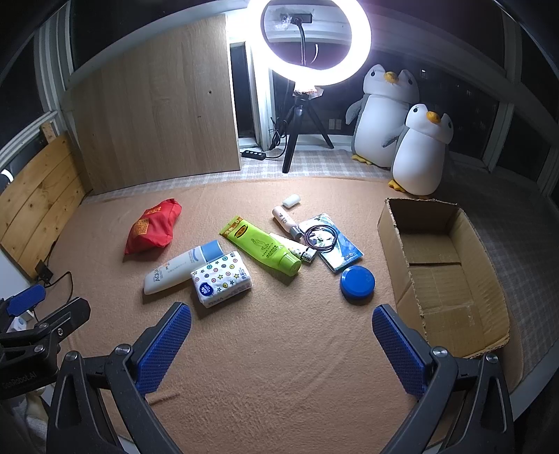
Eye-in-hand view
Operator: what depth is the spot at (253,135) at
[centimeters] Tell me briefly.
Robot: In this image, the depth of the spot at (253,135) is roughly 59.2 cm.
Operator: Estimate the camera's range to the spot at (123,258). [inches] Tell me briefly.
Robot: The camera sees the spot at (123,258) at a depth of 13.8 in.
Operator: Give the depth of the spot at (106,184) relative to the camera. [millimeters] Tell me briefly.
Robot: From the viewpoint of this photo, the spot at (106,184) is 526 mm away.
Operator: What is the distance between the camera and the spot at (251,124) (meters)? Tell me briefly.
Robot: The spot at (251,124) sits 0.565 m from the camera.
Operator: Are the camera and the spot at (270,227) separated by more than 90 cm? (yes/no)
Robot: No
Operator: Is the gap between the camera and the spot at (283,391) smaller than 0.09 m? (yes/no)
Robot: No
